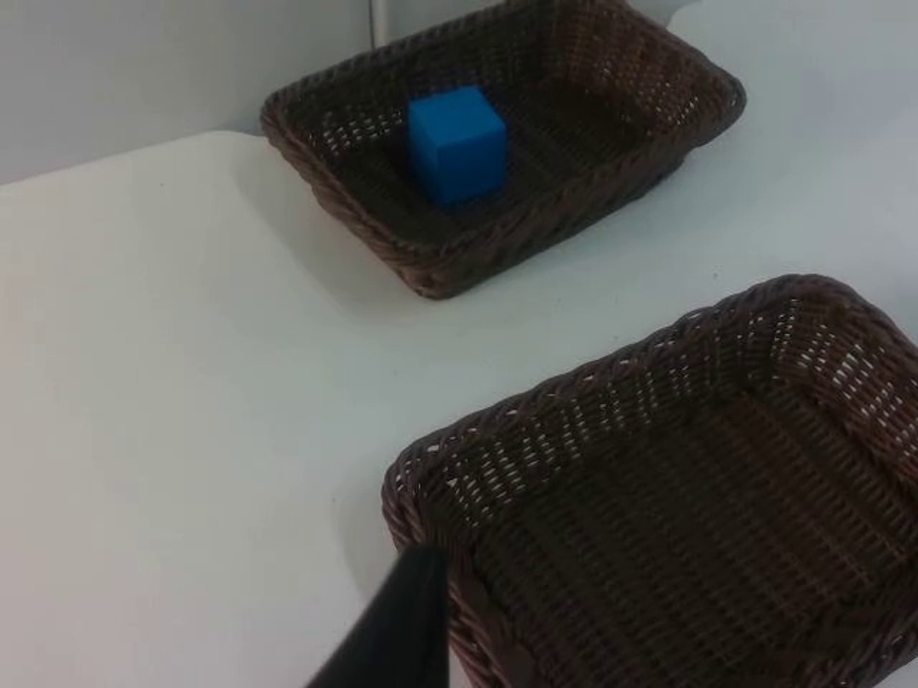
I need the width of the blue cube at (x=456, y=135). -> 6.6 centimetres
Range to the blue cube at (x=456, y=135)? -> 56.2 centimetres
